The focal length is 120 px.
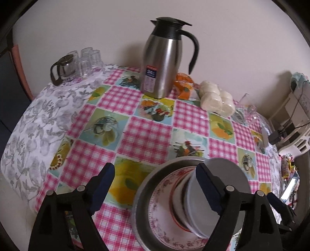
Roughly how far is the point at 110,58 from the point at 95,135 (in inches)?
17.30

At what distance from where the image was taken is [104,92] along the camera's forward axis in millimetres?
383

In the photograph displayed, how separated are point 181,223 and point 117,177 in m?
0.174

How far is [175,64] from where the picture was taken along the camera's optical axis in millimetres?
320

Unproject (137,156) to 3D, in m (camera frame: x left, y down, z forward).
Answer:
(0.041, 0.057, 0.286)

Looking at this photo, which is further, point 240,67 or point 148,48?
point 240,67

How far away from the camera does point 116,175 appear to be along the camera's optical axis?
25.2 centimetres

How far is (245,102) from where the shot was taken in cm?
35.4

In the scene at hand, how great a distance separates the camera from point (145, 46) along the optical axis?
0.940 ft

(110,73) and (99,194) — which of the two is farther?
(110,73)

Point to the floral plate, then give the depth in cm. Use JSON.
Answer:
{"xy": [161, 208], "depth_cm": 19.4}

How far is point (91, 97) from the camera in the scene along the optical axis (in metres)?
0.364

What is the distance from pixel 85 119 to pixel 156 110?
0.226 meters

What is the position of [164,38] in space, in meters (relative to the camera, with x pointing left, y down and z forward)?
(-0.028, -0.257, 0.246)

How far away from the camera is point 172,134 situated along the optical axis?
1.098 feet

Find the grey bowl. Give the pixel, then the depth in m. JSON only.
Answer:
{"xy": [228, 174], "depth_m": 0.138}

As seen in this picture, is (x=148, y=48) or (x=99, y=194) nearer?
(x=99, y=194)

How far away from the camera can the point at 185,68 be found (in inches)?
19.05

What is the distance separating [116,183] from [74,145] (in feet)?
0.510

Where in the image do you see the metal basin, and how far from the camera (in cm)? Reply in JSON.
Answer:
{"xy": [141, 197], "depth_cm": 18.4}
